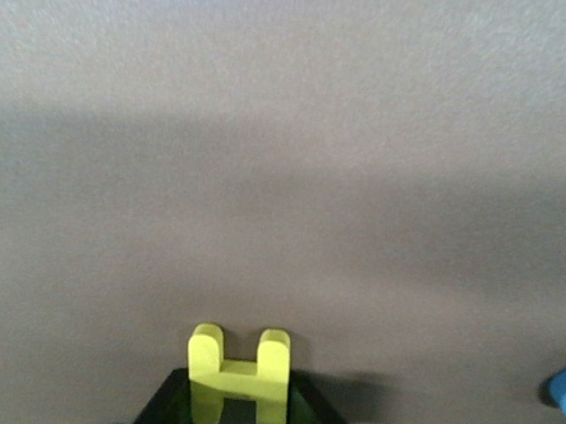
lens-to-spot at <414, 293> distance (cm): 14
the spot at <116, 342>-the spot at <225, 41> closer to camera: spot at <225, 41>
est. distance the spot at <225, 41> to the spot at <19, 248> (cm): 9
